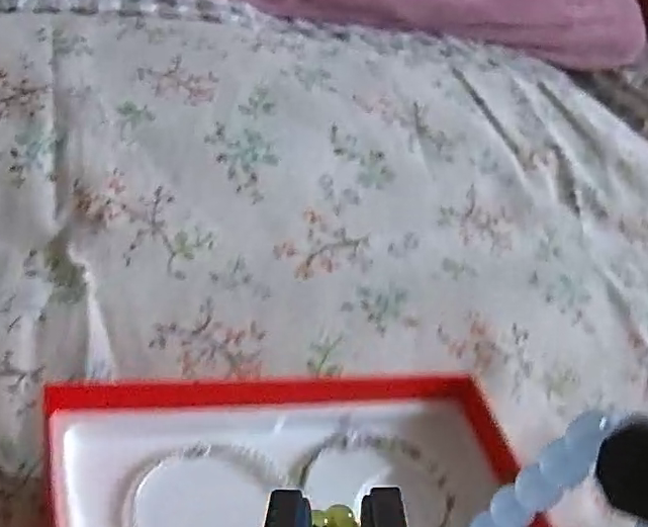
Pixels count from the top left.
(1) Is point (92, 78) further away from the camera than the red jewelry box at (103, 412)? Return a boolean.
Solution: True
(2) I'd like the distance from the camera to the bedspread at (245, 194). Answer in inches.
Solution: 17.3
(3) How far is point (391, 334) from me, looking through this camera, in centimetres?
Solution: 39.7
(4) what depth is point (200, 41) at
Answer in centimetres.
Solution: 51.6
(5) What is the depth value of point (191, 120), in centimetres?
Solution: 44.9
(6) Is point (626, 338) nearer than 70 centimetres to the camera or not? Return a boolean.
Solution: True
